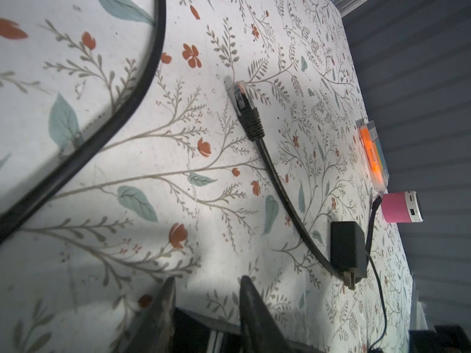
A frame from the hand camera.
Exchanging the black power adapter with the plug, does the black power adapter travel toward the image's left or right side?
1. right 2. left
Answer:
2
Which direction word would guide someone correctly about where the black power adapter is relative to the plug, right or left?
1. right 2. left
Answer:
1
